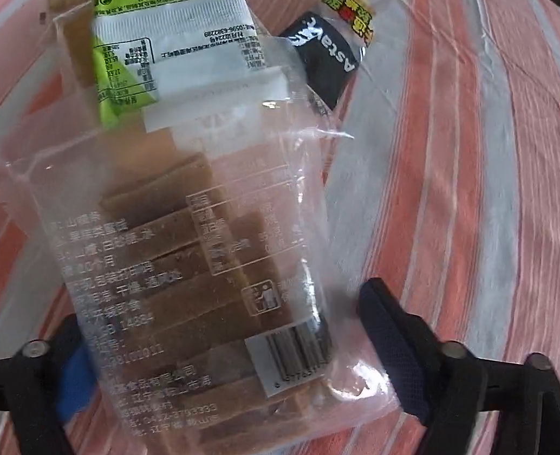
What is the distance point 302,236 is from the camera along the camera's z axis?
9.3cm

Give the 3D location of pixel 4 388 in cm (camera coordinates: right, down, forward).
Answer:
(-5.9, 3.9, 4.9)

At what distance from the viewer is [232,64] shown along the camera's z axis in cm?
9.4

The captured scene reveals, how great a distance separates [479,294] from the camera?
0.132 m

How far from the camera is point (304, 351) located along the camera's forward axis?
0.288 ft

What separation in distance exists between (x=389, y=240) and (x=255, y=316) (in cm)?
7.5

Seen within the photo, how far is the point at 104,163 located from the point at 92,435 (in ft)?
0.346

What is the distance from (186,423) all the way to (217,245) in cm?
5.2

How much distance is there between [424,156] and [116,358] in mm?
154

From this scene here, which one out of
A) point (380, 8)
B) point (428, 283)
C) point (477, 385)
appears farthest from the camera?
point (380, 8)

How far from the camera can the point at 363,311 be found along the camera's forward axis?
108mm

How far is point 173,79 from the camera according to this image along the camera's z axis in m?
0.089

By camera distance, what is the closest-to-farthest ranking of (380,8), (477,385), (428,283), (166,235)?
1. (477,385)
2. (166,235)
3. (428,283)
4. (380,8)

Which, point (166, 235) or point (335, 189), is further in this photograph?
point (335, 189)

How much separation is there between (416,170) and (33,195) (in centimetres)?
15.4

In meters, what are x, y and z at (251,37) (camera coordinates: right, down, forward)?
(-0.008, -0.062, 0.096)

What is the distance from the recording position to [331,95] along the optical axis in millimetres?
153

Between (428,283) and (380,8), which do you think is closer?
(428,283)

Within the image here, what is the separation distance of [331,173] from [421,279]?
61 mm

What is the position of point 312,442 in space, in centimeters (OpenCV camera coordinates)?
(1.4, 8.2, 10.7)

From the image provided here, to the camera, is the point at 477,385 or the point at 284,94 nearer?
the point at 477,385

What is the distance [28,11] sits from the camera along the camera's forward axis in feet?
0.557

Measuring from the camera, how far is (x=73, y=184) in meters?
0.077
